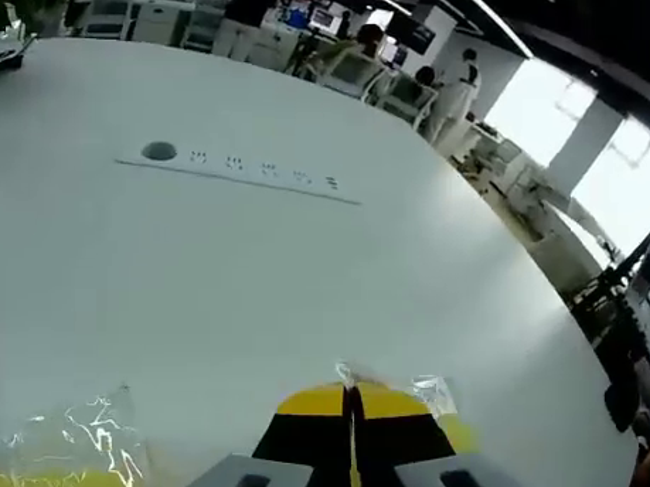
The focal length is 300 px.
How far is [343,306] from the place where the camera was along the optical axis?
23.6cm

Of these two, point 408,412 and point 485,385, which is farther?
point 485,385

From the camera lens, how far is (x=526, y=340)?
1.015 ft

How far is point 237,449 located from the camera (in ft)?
0.415

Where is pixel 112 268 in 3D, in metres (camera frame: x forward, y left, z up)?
(0.168, 0.147, -0.017)

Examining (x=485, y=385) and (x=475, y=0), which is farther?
(x=475, y=0)

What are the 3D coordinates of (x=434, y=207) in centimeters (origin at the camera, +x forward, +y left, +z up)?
(47.7, -18.2, 6.1)

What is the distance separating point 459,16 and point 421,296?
6742mm

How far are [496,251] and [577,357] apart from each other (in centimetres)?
24.9

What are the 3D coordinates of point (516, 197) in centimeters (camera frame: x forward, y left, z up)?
(397.6, -298.3, 73.5)

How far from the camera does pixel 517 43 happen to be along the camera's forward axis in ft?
11.373

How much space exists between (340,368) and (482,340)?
178 mm

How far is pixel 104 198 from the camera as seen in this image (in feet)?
0.666

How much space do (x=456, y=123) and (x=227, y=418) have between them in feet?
11.496

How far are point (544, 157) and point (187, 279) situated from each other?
5.086 meters

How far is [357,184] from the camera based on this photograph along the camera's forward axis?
41.2cm

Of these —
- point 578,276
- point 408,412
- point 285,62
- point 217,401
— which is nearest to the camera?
point 408,412

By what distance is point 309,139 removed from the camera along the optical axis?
46.1 centimetres

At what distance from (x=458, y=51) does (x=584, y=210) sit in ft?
13.947

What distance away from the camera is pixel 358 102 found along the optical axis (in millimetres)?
869

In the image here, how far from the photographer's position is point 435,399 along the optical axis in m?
0.198

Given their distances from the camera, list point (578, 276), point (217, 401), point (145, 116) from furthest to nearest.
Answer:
1. point (578, 276)
2. point (145, 116)
3. point (217, 401)
